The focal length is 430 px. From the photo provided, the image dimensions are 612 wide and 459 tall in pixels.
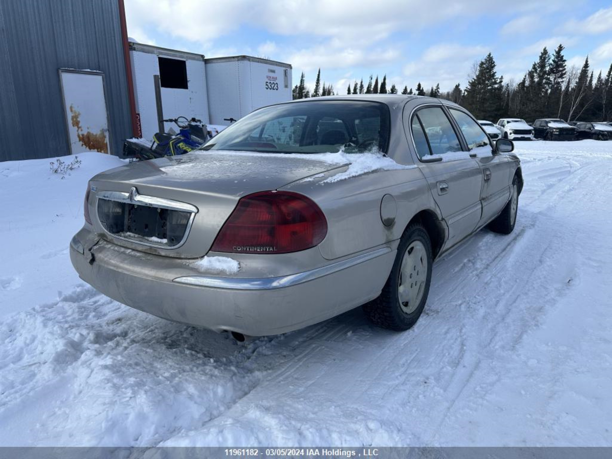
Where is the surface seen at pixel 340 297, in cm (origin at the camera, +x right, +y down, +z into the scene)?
(18, 36, 222)

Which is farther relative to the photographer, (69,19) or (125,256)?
(69,19)

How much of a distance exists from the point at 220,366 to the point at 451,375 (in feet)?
4.26

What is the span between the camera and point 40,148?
9.52m

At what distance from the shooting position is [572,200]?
22.9 feet

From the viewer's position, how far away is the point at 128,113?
455 inches

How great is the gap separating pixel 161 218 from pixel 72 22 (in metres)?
10.2

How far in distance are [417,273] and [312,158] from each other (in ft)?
3.59

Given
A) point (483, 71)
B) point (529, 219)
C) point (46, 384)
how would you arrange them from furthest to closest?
point (483, 71) > point (529, 219) > point (46, 384)

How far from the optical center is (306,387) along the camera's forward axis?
89.9 inches

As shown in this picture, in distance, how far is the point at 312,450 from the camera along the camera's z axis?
1.84m

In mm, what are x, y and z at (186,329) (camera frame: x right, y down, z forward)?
(-801, 671, 2855)

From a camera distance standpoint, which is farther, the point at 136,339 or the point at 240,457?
the point at 136,339

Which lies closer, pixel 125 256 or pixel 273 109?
pixel 125 256

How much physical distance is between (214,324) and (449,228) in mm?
2045

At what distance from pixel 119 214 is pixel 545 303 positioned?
3080mm

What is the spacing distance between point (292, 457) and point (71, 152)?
409 inches

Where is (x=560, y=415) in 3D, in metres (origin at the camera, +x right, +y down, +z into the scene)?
(1.24, 0.91, 2.08)

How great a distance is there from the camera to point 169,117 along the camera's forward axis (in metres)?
13.6

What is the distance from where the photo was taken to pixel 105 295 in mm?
2654

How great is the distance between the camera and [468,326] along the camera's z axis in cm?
291

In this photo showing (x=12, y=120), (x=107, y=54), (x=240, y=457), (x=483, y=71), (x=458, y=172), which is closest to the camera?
(x=240, y=457)

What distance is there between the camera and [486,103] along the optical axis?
1983 inches
